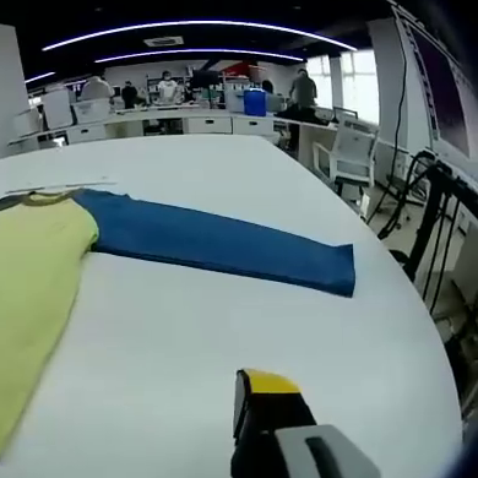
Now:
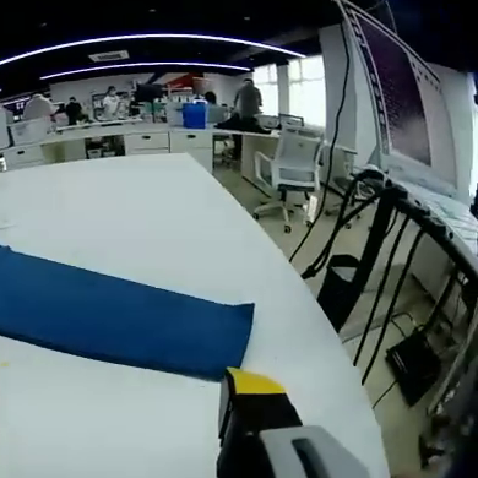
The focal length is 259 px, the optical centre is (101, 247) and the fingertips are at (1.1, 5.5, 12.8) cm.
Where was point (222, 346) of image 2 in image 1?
[336, 273]
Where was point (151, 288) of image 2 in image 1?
[266, 228]
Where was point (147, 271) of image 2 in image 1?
[256, 219]
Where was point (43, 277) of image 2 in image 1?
[171, 217]
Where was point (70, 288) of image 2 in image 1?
[200, 225]
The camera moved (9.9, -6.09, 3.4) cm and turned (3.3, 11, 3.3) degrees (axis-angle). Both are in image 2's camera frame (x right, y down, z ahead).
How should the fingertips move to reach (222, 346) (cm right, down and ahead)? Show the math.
In image 1: (336, 273)
Lens distortion: too large to triangulate
Depth: about 19.0 cm
Right of the camera: about 10.2 cm
Down from the camera: about 8.3 cm
Offset = (right, down, depth) - fingertips = (10.2, 8.3, 19.0) - (1.1, 5.5, 12.8) = (9.1, 2.8, 6.2) cm
Between the fingers? no
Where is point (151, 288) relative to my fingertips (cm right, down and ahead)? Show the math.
In image 1: (266, 228)
Lens distortion: too large to triangulate
Depth: about 27.4 cm
Right of the camera = (x - centre x) * depth / focal length = (151 - 101) * 27.4 / 259 = 5.3 cm
Down from the camera = (y - centre y) * depth / focal length = (288 - 247) * 27.4 / 259 = 4.3 cm
Offset = (right, down, depth) - fingertips = (5.3, 4.3, 27.4) - (1.1, 5.5, 12.8) = (4.2, -1.2, 14.6) cm
Between the fingers? no
